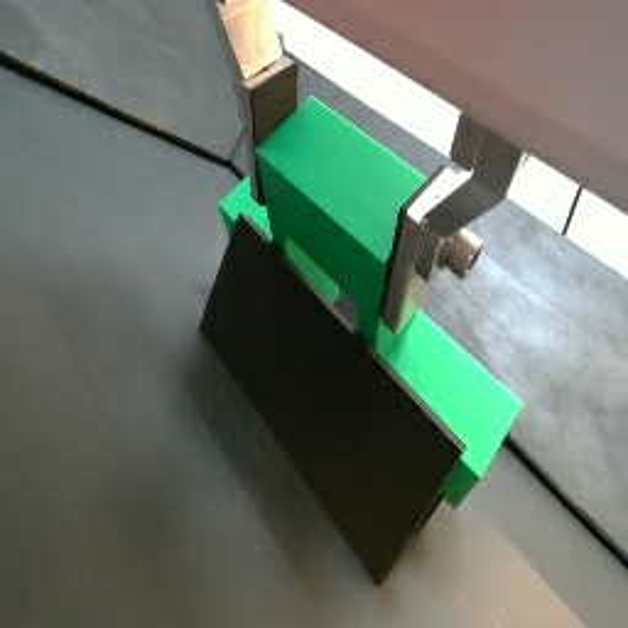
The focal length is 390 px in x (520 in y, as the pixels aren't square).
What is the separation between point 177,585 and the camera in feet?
0.324

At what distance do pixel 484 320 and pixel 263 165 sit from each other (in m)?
0.296

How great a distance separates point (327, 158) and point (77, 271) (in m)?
0.118

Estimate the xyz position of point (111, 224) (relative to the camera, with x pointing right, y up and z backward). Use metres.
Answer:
(-0.112, 0.040, -0.220)

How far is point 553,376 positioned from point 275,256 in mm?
296

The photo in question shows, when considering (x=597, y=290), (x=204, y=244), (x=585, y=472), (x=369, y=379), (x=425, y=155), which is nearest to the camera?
(x=369, y=379)

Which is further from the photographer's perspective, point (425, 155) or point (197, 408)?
point (425, 155)

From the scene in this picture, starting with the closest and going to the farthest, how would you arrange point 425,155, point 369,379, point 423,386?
point 369,379 < point 423,386 < point 425,155

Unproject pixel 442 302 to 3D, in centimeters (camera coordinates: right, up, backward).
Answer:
(13.6, 1.0, -38.4)

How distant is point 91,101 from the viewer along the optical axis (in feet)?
1.195

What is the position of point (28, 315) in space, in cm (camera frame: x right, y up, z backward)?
(-10.0, 0.0, -13.6)

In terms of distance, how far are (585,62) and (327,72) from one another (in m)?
0.677

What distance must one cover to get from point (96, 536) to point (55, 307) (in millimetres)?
79

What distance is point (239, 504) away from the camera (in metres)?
0.128

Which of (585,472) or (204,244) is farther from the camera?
(585,472)

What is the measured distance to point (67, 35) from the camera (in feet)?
1.129

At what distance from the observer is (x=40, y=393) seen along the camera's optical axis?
116 mm

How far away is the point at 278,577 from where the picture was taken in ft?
0.381

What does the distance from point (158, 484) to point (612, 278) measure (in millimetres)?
440

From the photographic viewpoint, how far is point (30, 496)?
94mm

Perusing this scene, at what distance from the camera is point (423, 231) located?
0.104 m

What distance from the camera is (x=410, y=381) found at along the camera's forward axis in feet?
0.537
